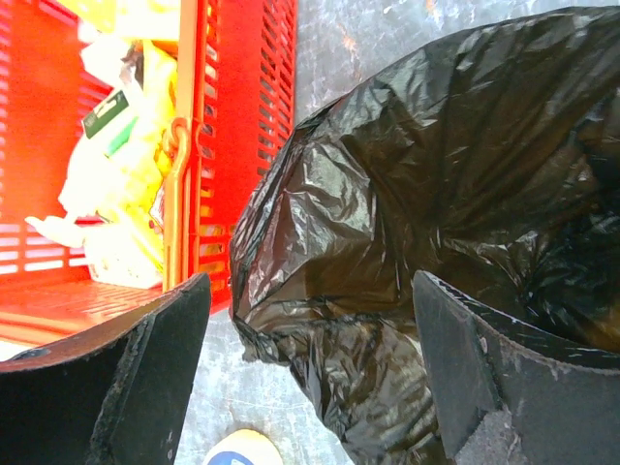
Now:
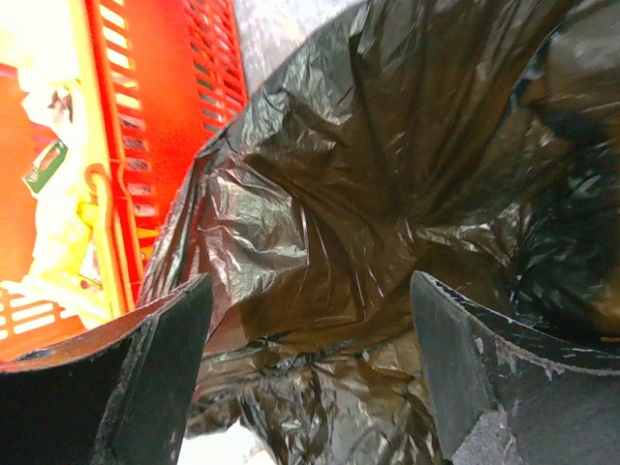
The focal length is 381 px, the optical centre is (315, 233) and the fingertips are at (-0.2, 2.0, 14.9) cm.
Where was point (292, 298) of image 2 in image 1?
[352, 267]
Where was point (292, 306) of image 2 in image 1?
[349, 274]
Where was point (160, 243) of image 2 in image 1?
[256, 194]
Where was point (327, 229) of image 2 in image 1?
[384, 216]
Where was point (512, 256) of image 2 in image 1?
[525, 276]
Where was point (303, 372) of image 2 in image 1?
[369, 324]
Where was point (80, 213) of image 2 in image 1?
[156, 160]
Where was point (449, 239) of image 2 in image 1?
[469, 252]
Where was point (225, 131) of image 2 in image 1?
[325, 110]
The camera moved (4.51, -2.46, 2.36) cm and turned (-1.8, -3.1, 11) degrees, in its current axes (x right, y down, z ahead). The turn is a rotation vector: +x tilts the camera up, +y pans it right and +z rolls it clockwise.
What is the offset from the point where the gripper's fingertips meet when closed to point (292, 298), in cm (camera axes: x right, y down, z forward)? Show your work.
Same point in image 1: (352, 267)
Lens distortion: small
With the camera's turn undone = (352, 267) rotated by (1.8, 3.1, -11) degrees = (377, 246)
Disparity in x = 377 - 292 = 85 px
Pixels from centre = 377 - 315 = 62 px
Depth = (focal length * move right - pixels from centre * move ahead) / disparity = (381 * 4.51 - 62 * 2.36) / 85 = (1718.31 - 146.32) / 85 = 1571.99 / 85 = 18.5 cm
Right of the camera = (x - centre x) * depth / focal length = (292 - 315) * 18.5 / 381 = -1.1 cm
Down from the camera = (y - centre y) * depth / focal length = (298 - 233) * 18.5 / 381 = 3.2 cm
From the fingertips = (right, down, depth) - fingertips = (-1.1, 3.2, 18.5) - (-0.2, 2.0, 14.9) = (-0.9, 1.2, 3.6) cm
Would the fingertips close on that exact spot? no
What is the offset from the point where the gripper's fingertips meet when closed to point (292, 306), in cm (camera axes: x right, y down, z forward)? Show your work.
Same point in image 1: (349, 274)
Lens distortion: small
With the camera's turn undone = (349, 274) rotated by (1.8, 3.1, -11) degrees = (376, 253)
Disparity in x = 376 - 292 = 84 px
Pixels from centre = 376 - 315 = 61 px
Depth = (focal length * move right - pixels from centre * move ahead) / disparity = (381 * 4.51 - 61 * 2.36) / 84 = (1718.31 - 143.96) / 84 = 1574.35 / 84 = 18.7 cm
Right of the camera = (x - centre x) * depth / focal length = (292 - 315) * 18.7 / 381 = -1.1 cm
Down from the camera = (y - centre y) * depth / focal length = (306 - 233) * 18.7 / 381 = 3.6 cm
From the fingertips = (right, down, depth) - fingertips = (-1.1, 3.6, 18.7) - (-0.2, 2.0, 14.9) = (-0.9, 1.6, 3.8) cm
Would the fingertips close on that exact spot? no
